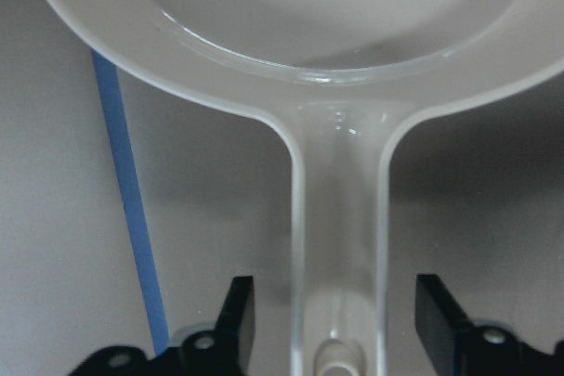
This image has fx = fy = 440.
- Is the dustpan handle at (338, 236) on the gripper's line, within 3.4 cm? Write 1 for yes and 0 for no.
- 1
- Robot, how far forward along the approach axis is the dustpan handle at (338, 236) from your fingertips? Reply in plain English.
- Roughly 0.9 cm.
